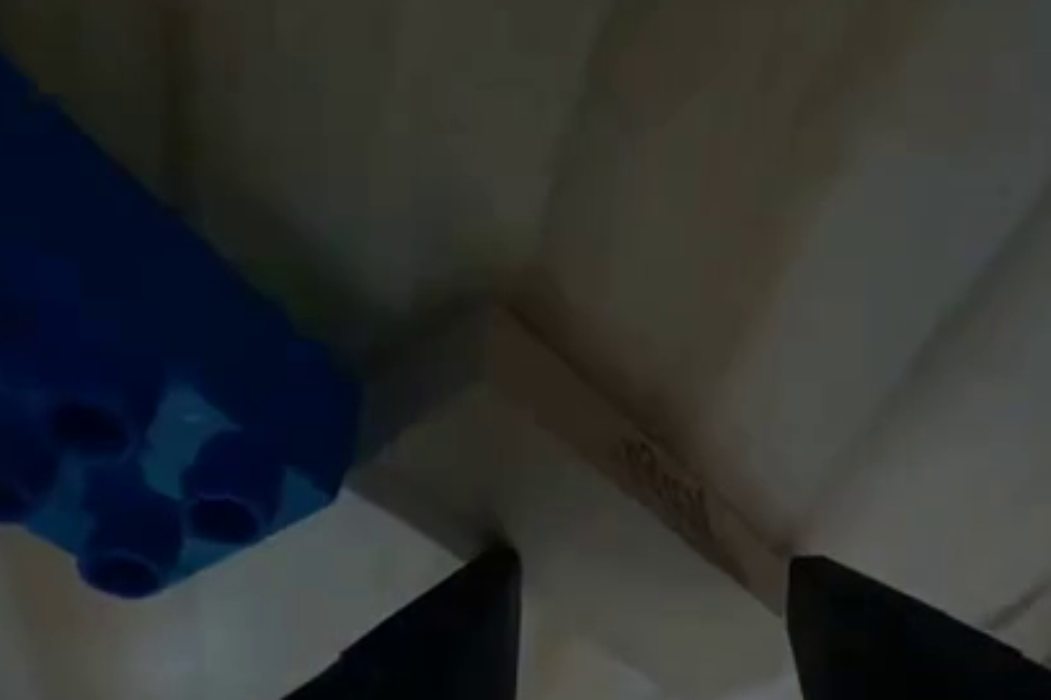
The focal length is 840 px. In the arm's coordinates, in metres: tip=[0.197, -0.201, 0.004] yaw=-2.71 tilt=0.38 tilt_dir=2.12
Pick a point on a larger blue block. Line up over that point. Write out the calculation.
Larger blue block: pixel (3, 321)
Spot straight below the gripper: (660, 565)
Error right in the picture ≈ -0.061 m
Error up in the picture ≈ 0.046 m
Picture right, in the arm's axes = (cos(yaw), sin(yaw)) = (cos(-2.71), sin(-2.71)) = (-0.908, -0.418)
Picture up, in the arm's axes = (-sin(yaw), cos(yaw)) = (0.418, -0.908)
Move = error right × picture right + error up × picture up = -0.061 × (-0.908, -0.418) + 0.046 × (0.418, -0.908) = (0.075, -0.016) m
New position = tip + move = (0.197, -0.201) + (0.075, -0.016) = (0.272, -0.217) m
Length of the move = √(0.075² + (-0.016)²) = 0.077 m
Lined up before the move (within 0.02 m)? 0.077 ≥ 0.02, so no
